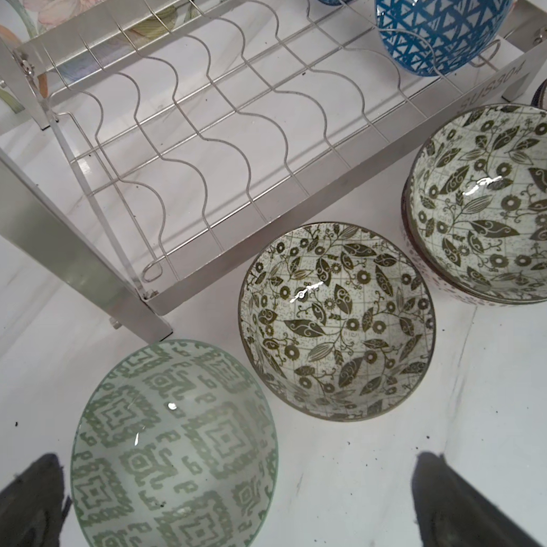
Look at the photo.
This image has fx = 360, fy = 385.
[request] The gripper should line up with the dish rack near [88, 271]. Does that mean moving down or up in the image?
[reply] Up
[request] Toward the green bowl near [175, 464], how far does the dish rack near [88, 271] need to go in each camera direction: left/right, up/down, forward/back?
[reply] Right 30 mm, down 122 mm, forward 69 mm
